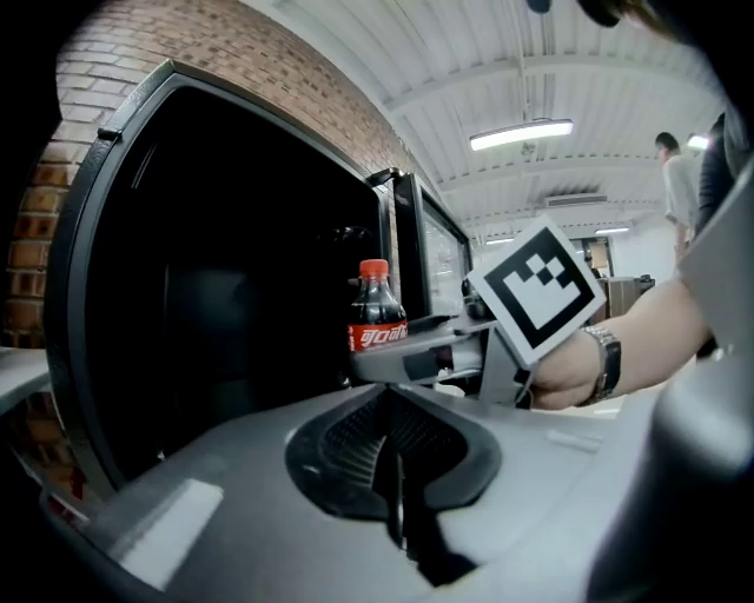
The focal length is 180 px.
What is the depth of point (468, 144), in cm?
182.2
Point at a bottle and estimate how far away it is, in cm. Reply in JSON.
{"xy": [377, 312], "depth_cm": 15.6}
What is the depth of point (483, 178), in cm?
233.6
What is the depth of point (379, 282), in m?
0.172
